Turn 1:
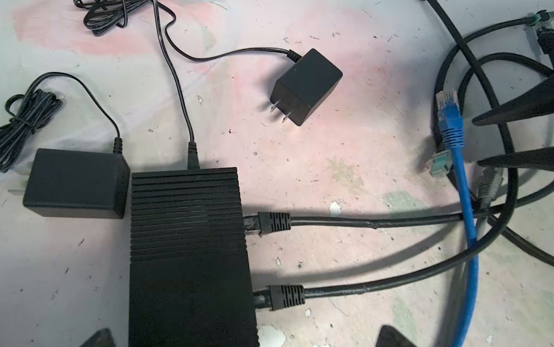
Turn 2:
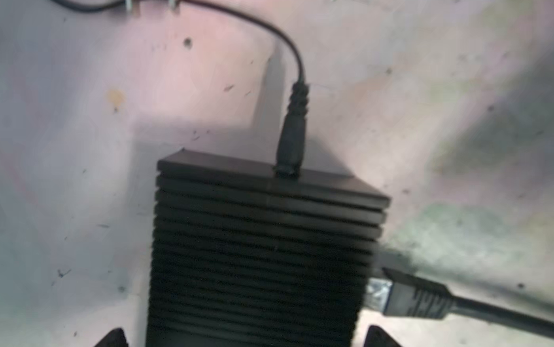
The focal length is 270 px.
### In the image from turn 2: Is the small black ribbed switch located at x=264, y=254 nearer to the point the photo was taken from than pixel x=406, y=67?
yes

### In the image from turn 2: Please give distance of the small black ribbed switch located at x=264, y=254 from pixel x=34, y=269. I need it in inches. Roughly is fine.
My estimate is 4 in.

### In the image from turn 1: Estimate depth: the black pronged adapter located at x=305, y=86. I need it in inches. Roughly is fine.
Estimated at 9 in.

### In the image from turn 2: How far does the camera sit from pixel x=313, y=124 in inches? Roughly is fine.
The camera is 4 in from pixel x=313, y=124.

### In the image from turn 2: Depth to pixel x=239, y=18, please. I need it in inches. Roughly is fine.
Maybe 4 in.

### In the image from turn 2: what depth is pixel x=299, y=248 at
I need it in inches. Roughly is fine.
Maybe 3 in.

